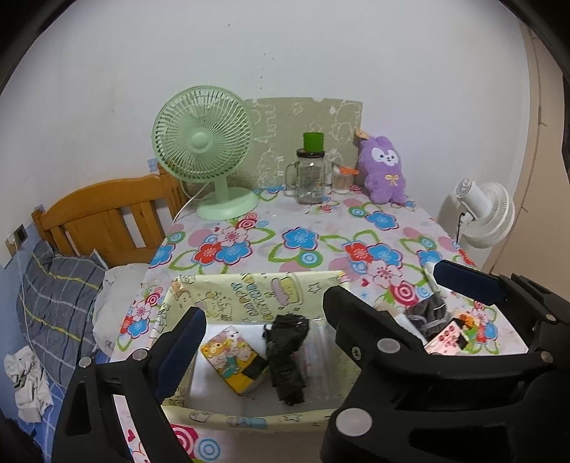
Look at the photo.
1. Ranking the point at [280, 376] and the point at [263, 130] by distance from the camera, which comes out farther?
The point at [263, 130].
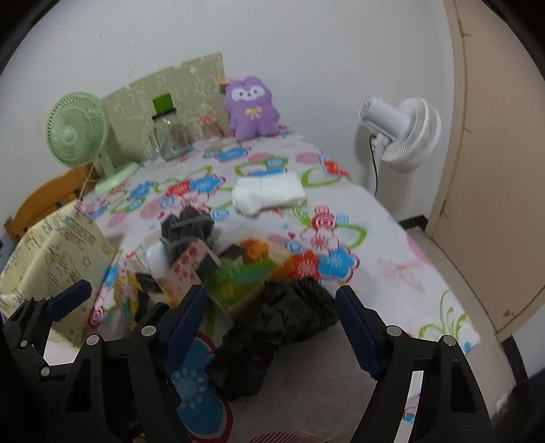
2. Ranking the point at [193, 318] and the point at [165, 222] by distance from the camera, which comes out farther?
The point at [165, 222].
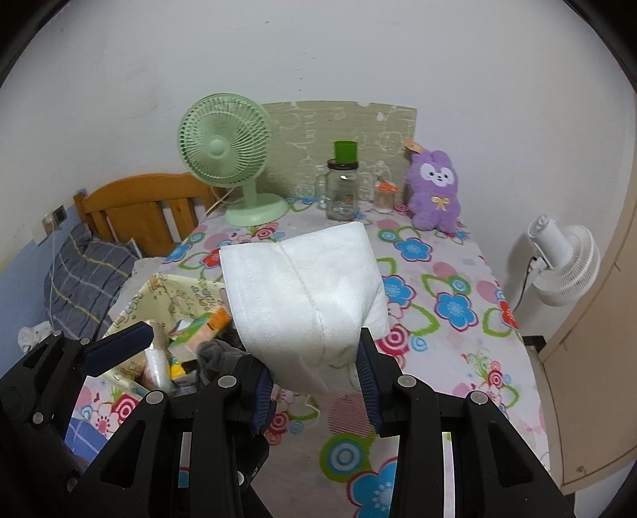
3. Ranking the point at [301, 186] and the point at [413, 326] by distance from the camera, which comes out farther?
The point at [301, 186].
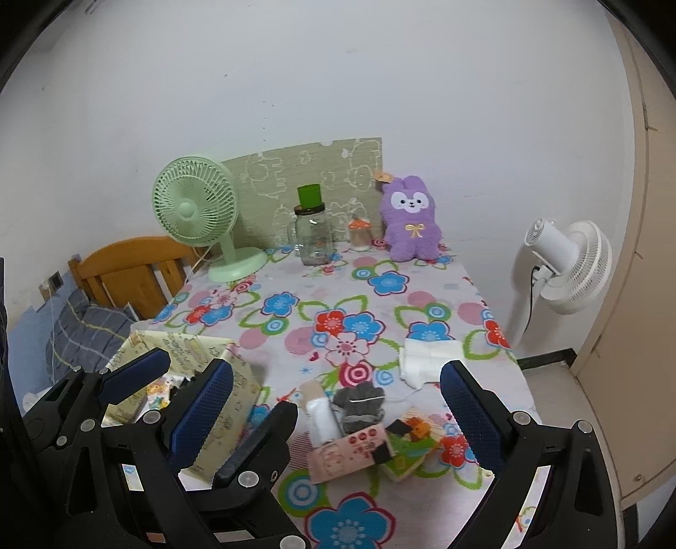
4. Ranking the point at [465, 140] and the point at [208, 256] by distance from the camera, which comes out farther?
The point at [208, 256].
